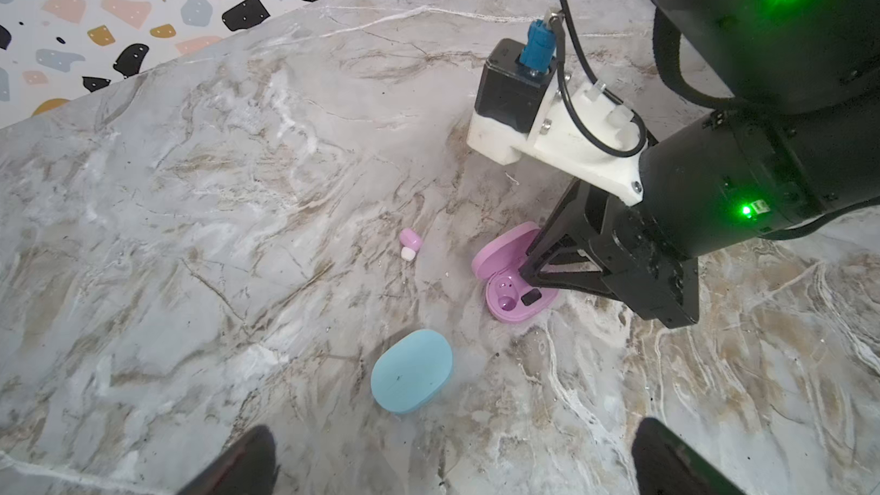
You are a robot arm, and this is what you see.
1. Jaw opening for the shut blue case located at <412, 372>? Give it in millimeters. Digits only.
42
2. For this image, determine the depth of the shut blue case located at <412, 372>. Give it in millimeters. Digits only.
245
